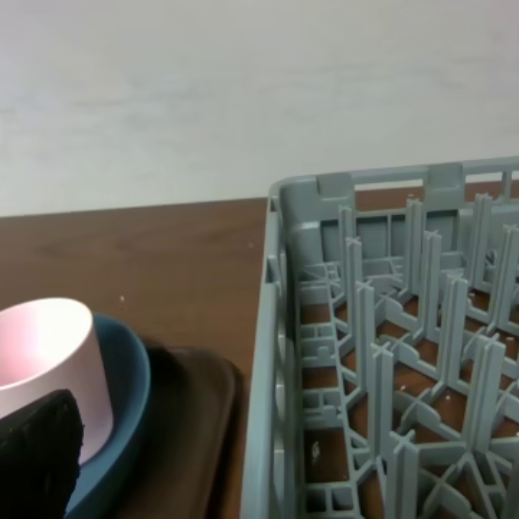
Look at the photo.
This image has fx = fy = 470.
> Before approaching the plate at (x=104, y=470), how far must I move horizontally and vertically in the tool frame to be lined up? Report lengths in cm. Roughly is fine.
The gripper should go 10 cm to the left and 12 cm down.
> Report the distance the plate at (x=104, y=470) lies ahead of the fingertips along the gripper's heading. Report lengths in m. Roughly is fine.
It's 0.09 m.
